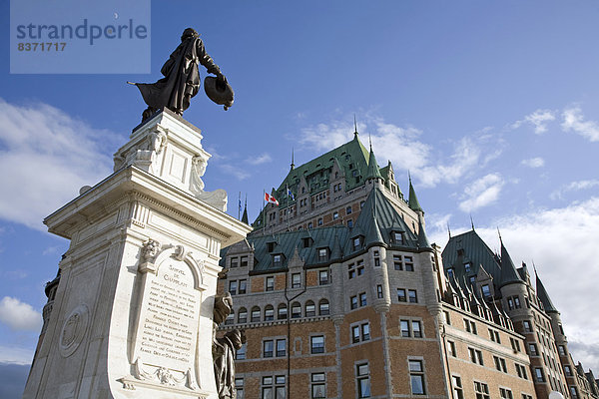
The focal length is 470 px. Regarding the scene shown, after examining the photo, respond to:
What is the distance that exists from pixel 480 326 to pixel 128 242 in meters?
46.1

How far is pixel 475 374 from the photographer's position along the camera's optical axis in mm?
42094

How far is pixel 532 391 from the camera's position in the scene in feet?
167

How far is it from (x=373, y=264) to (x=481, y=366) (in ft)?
48.6

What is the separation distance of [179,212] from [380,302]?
31.7 metres

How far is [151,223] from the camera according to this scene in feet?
28.6

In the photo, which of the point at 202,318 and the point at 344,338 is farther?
the point at 344,338

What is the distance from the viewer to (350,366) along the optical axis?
38562 mm

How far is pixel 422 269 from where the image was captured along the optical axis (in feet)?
137

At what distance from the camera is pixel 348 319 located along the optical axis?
133 ft

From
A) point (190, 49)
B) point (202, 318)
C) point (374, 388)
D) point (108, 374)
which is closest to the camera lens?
point (108, 374)

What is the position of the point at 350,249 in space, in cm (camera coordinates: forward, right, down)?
(4444, 485, 475)

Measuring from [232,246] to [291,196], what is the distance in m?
32.2

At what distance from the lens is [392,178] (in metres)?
75.1

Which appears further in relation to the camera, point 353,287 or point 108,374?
point 353,287

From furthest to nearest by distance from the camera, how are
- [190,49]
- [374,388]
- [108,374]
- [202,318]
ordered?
1. [374,388]
2. [190,49]
3. [202,318]
4. [108,374]

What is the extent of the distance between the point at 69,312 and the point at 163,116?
4506 mm

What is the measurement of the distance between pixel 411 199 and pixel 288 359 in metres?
45.0

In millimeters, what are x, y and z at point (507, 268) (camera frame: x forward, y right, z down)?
(61281, 27054, 9018)

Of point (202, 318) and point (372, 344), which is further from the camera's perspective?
point (372, 344)

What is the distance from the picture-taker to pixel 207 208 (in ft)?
31.0

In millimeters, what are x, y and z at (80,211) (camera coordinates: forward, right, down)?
(9133, -4245, 242)

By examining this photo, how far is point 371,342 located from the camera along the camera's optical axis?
3800cm
